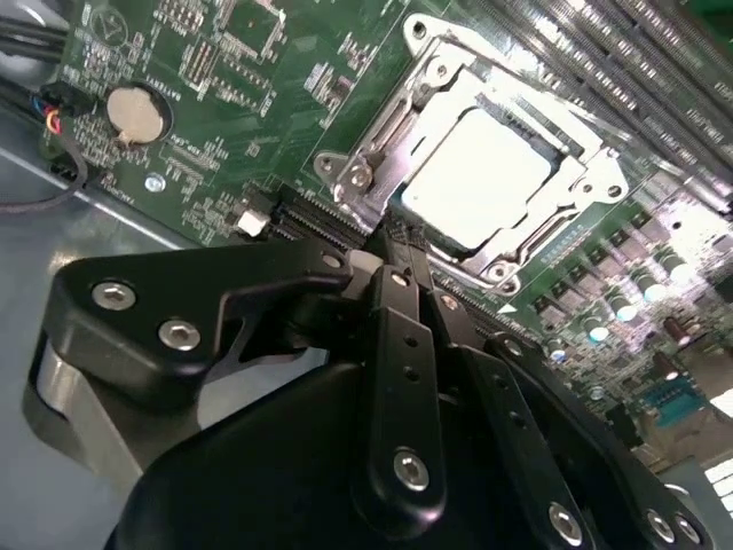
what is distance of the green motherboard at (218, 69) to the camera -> roughly 15.6 cm
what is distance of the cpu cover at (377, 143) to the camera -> roughly 16.1 cm
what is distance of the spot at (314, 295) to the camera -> roughly 10.6 cm
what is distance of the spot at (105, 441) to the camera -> roughly 6.7 cm
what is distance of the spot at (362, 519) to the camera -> roughly 6.0 cm
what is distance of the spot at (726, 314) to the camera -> roughly 19.9 cm
